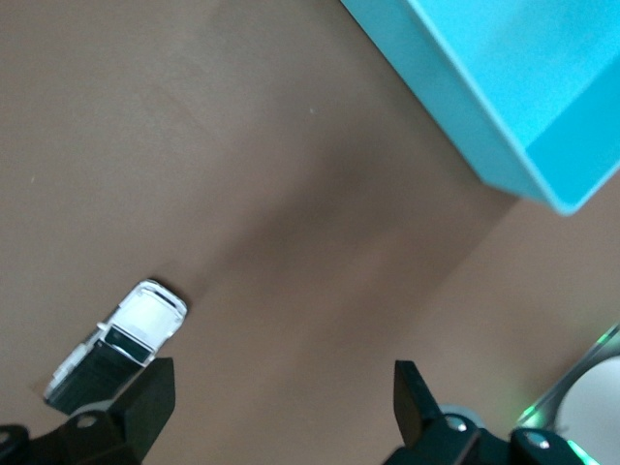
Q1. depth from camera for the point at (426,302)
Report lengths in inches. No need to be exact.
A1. about 16 inches

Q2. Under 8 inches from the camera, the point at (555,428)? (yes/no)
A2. no

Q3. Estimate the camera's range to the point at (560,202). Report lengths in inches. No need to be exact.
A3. about 11 inches

